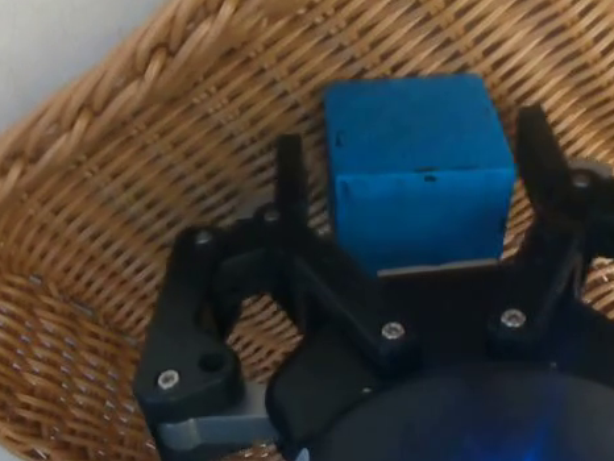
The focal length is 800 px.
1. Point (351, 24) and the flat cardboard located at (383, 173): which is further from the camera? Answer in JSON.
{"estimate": null}
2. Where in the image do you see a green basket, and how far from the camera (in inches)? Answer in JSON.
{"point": null, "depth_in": null}
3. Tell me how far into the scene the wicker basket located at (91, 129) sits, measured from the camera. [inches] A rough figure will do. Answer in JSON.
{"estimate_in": 8}
